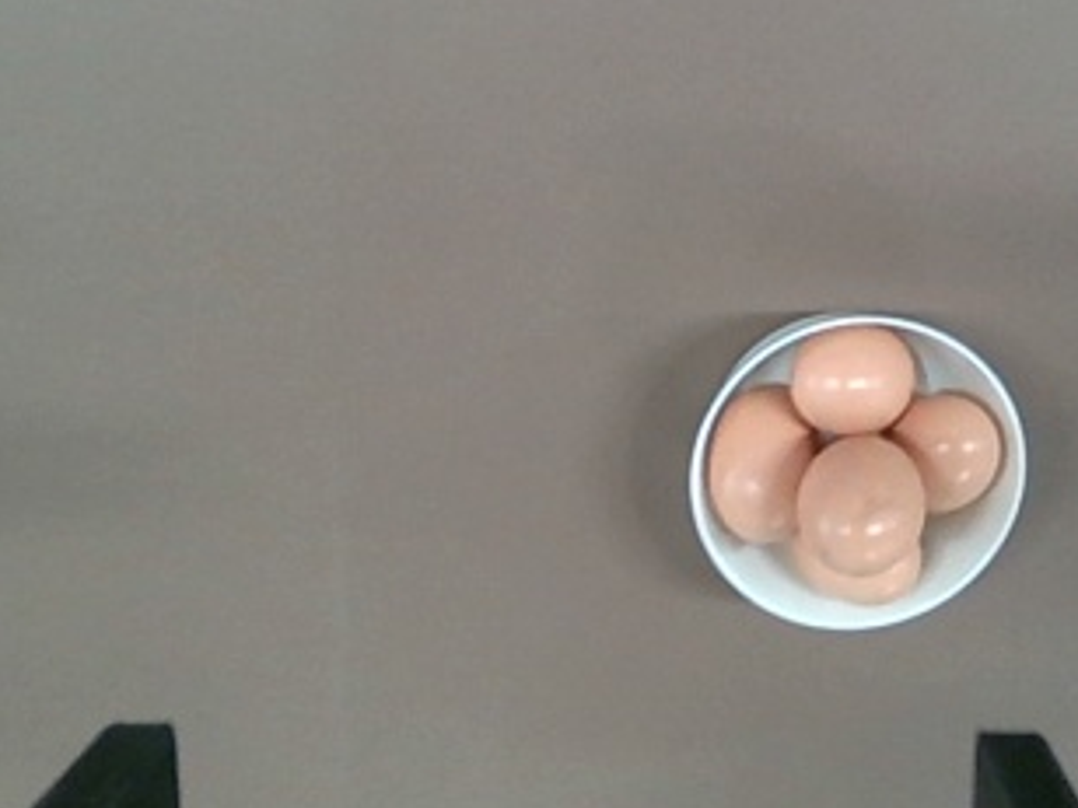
Would you say the topmost egg at pixel (852, 369) is wider than 0.9 in? -> yes
Can you tell whether the brown egg at pixel (943, 435) is broader than 0.5 in? -> yes
How far is the topmost egg at pixel (852, 369) from where the picture was taken? -> 18.3 in
